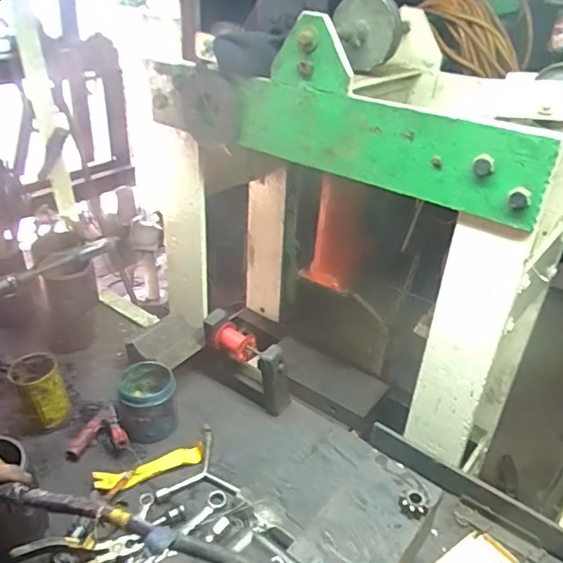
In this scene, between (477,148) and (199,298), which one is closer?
(477,148)

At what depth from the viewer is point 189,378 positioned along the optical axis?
0.944 metres

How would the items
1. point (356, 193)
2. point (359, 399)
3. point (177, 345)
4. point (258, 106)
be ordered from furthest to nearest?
point (359, 399) → point (356, 193) → point (177, 345) → point (258, 106)

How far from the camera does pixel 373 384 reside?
1.251m

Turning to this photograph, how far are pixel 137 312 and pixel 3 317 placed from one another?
0.905 ft

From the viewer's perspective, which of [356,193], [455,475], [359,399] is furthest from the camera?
[359,399]

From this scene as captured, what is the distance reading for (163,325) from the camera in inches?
38.34

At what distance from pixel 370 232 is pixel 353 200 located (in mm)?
109

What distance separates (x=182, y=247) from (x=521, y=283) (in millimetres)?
736

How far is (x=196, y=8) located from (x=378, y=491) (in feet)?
7.032

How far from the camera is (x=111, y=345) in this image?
105.9 cm

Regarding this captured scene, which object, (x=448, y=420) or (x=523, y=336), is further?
(x=523, y=336)

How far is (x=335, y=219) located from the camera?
1.120 meters

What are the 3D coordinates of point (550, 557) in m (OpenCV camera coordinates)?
(0.372, 0.383, 0.720)

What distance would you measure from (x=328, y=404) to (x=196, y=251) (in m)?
0.467

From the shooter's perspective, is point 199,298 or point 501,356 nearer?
point 501,356

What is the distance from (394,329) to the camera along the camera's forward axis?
61.86 inches

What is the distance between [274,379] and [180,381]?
176 mm

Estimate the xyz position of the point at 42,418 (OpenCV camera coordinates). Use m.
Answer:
(-0.390, 0.224, 0.843)

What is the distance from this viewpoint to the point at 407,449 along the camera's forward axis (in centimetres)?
81.8

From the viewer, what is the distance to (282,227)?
1.426 meters

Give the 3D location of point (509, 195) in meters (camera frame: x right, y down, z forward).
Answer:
(0.294, -0.111, 0.677)

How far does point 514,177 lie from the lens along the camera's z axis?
26.50 inches
